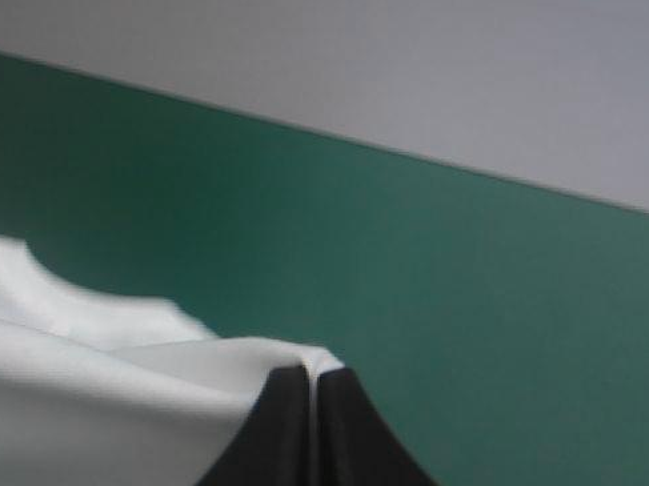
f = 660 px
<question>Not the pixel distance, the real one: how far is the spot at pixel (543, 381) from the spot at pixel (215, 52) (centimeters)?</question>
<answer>Roughly 168.2 cm.</answer>
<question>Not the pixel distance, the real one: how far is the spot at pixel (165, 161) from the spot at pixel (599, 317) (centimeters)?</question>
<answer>Roughly 37.3 cm.</answer>
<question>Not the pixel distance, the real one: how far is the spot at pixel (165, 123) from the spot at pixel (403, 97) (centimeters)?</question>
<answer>Roughly 133.6 cm.</answer>
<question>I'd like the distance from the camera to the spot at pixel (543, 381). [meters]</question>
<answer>It's roughly 0.469 m from the lens.</answer>
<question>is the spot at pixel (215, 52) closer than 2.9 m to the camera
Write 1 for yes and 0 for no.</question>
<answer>1</answer>
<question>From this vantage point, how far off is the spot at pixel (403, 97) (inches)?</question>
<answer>About 72.9 in.</answer>
